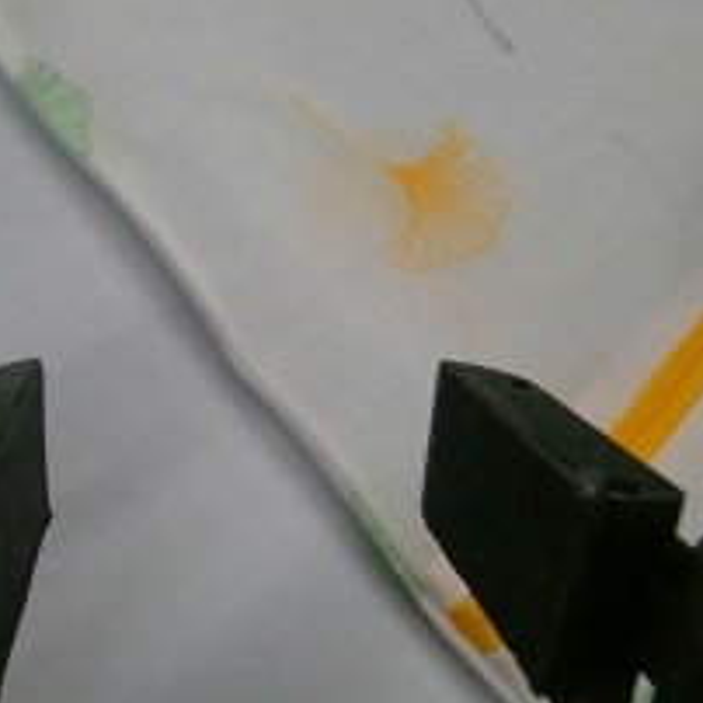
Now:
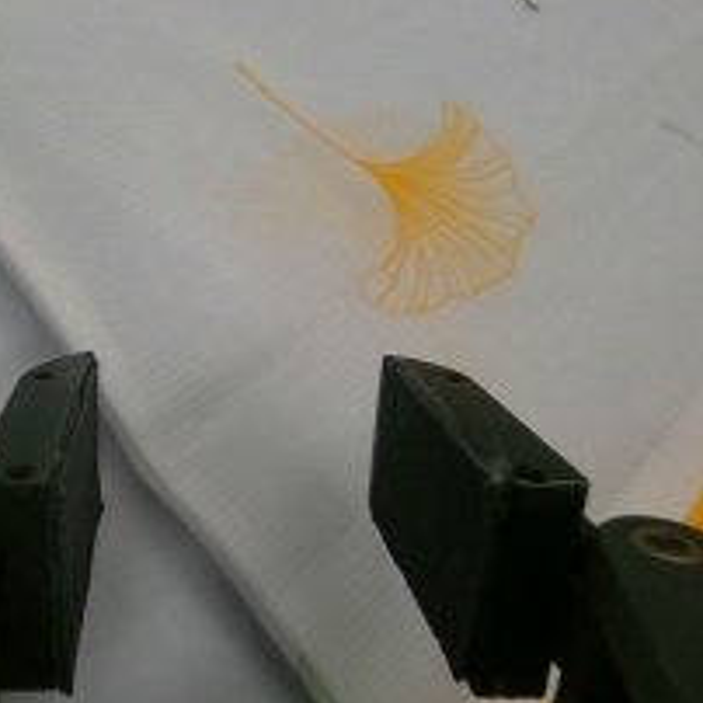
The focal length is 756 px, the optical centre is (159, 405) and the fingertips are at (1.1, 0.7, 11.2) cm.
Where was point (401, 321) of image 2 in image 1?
[414, 276]
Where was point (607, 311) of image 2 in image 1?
[566, 272]
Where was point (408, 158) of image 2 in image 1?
[418, 162]
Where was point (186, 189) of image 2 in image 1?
[260, 185]
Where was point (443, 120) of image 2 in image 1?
[442, 133]
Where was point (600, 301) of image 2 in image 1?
[561, 264]
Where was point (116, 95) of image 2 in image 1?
[210, 120]
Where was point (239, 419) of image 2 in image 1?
[305, 340]
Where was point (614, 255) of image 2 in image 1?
[572, 232]
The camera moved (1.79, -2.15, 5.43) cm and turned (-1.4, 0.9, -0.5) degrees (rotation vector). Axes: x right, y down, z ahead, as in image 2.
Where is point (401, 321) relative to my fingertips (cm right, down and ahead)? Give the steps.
Match in image 1: (414, 276)
Lens distortion: small
With the camera's turn undone = (414, 276) rotated by (1.4, -0.9, 0.5) degrees = (403, 260)
Shift in y = 260 - 321 = -61 px
Pixels from centre = 260 - 405 = -145 px
Depth = (focal length * move down - pixels from centre * move ahead) / shift = (756 * (-2.15) - (-145) * 5.43) / (-61) = (-1625.4 - (-787.35)) / (-61) = -838.05 / (-61) = 13.7 cm
Right of the camera = (x - centre x) * depth / focal length = (401 - 159) * 13.7 / 756 = 4.4 cm
Down from the camera = (y - centre y) * depth / focal length = (321 - 405) * 13.7 / 756 = -1.5 cm
Offset = (right, down, depth) - fingertips = (4.4, -1.5, 13.7) - (1.1, 0.7, 11.2) = (3.3, -2.2, 2.5) cm
Between the fingers? no
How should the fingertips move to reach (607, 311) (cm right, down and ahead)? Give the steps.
Match in image 1: (566, 272)
Lens distortion: small
With the camera's turn undone = (566, 272) rotated by (1.4, -0.9, 0.5) degrees = (554, 258)
Shift in x = 554 - 607 = -53 px
Pixels from centre = 554 - 159 = 395 px
Depth = (focal length * move right - pixels from centre * move ahead) / shift = (756 * 1.79 - 395 * 5.43) / (-53) = (1353.24 - 2144.85) / (-53) = -791.61 / (-53) = 14.9 cm
Right of the camera = (x - centre x) * depth / focal length = (607 - 159) * 14.9 / 756 = 8.8 cm
Down from the camera = (y - centre y) * depth / focal length = (311 - 405) * 14.9 / 756 = -1.9 cm
Offset = (right, down, depth) - fingertips = (8.8, -1.9, 14.9) - (1.1, 0.7, 11.2) = (7.7, -2.6, 3.7) cm
Between the fingers? no
